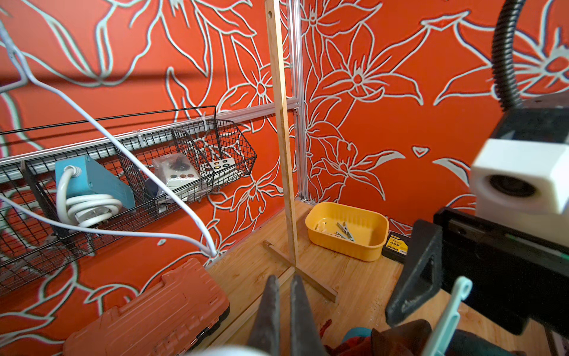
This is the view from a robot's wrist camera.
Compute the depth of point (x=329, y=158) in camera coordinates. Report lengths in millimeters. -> 832 millimeters
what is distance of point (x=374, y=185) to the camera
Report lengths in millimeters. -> 739 millimeters
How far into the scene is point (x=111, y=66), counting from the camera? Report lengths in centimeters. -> 37.7 centimeters
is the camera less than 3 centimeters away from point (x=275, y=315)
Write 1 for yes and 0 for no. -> 0
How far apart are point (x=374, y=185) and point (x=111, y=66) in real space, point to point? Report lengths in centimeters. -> 78.4 centimeters
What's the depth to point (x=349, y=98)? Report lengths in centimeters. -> 69.2 centimeters
